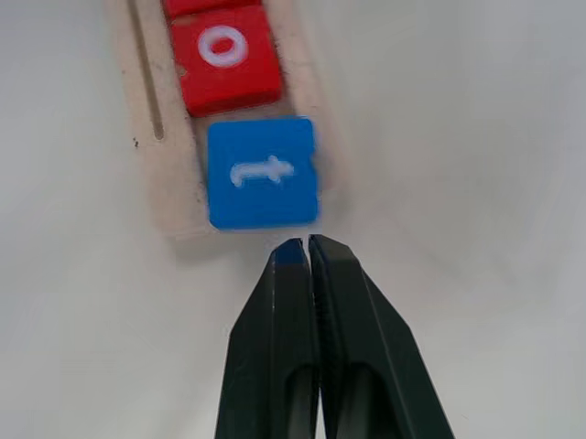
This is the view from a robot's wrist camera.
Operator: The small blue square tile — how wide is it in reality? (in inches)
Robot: 1.2
